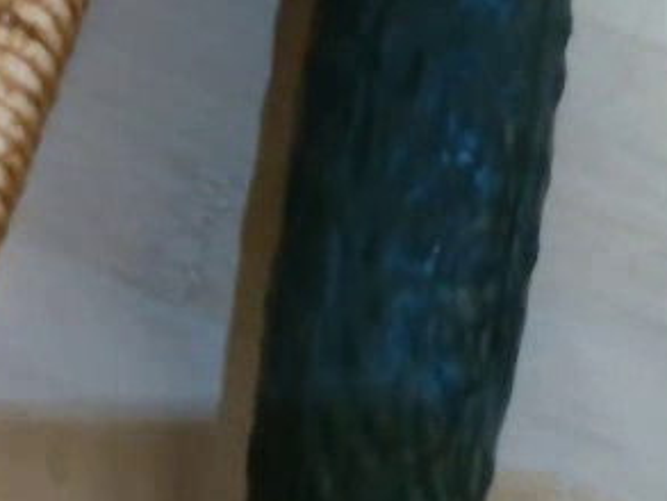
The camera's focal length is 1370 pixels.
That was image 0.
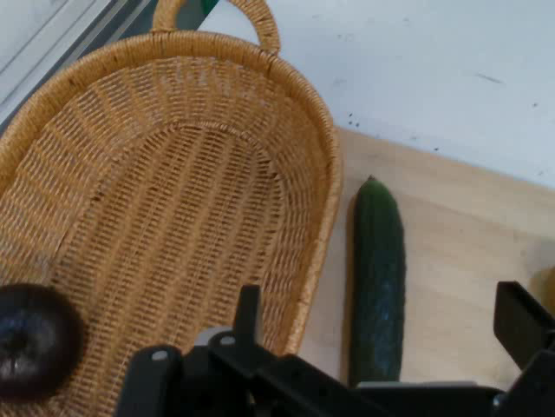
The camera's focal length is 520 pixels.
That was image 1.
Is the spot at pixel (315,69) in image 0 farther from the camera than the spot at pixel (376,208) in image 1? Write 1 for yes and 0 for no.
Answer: 0
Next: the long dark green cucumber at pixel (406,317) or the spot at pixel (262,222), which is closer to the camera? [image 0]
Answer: long dark green cucumber at pixel (406,317)
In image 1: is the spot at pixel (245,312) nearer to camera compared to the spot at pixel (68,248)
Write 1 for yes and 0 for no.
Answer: 1
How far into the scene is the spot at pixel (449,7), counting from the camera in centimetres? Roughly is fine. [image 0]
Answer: 19
